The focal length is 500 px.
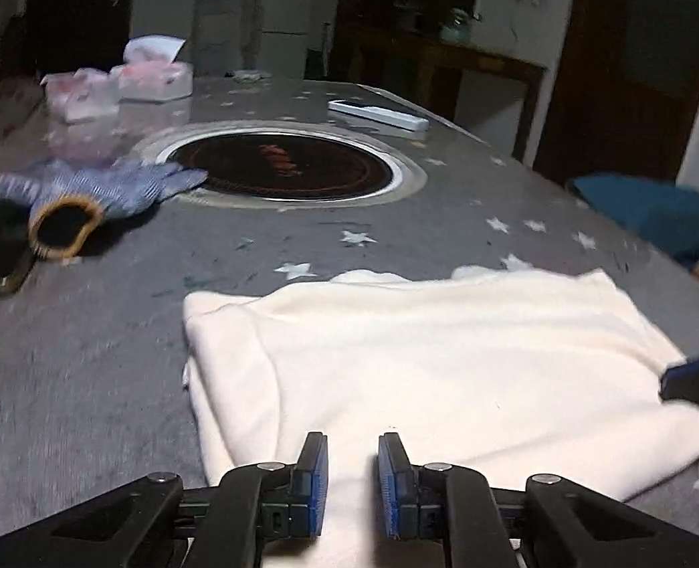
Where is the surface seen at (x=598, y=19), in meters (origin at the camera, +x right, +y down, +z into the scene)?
(1.235, -1.355, 2.015)

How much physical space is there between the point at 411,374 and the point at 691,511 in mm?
151

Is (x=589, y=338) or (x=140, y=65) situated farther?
(x=140, y=65)

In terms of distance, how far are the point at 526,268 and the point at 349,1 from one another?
4861 millimetres

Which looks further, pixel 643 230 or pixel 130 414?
pixel 643 230

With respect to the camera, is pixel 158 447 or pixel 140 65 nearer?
pixel 158 447

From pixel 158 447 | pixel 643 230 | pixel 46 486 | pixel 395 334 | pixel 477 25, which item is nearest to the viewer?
pixel 46 486

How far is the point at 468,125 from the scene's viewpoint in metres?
3.042

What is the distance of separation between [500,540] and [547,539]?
0.010m

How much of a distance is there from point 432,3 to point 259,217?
359.8cm

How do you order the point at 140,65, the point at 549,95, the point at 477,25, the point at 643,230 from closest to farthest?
1. the point at 140,65
2. the point at 643,230
3. the point at 549,95
4. the point at 477,25

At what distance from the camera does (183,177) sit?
41.8 cm

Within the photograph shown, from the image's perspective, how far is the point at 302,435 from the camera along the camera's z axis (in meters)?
0.169

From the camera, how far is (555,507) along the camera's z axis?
7.7 cm

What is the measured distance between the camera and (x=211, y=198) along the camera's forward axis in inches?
15.53

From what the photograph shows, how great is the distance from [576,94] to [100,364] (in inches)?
102.44

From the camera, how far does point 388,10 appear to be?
3807 millimetres

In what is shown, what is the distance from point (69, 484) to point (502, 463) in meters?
0.158

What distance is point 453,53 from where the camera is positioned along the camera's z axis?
2.124 metres

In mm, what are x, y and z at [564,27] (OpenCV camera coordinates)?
(1097, -1349, 2153)

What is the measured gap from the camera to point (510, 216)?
0.452m

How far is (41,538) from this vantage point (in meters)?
0.059

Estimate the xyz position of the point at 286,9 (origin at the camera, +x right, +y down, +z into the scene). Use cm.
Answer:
(-56.6, -251.2, 401.3)
